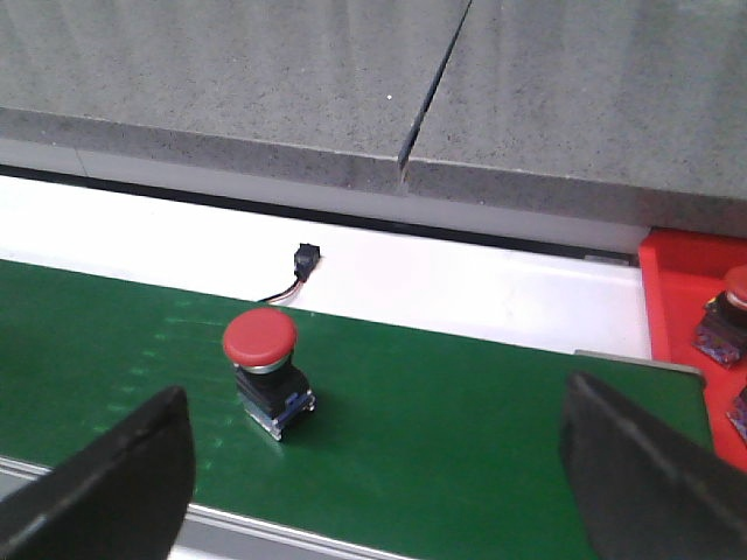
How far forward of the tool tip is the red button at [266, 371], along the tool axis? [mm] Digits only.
158

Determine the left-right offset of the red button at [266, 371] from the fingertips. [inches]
2.2 left

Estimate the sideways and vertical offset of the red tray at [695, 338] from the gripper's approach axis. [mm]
249 right, then 141 down

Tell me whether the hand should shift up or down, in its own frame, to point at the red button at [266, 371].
down

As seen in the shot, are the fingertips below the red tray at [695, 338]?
yes

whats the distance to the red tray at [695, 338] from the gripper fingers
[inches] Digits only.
16.5

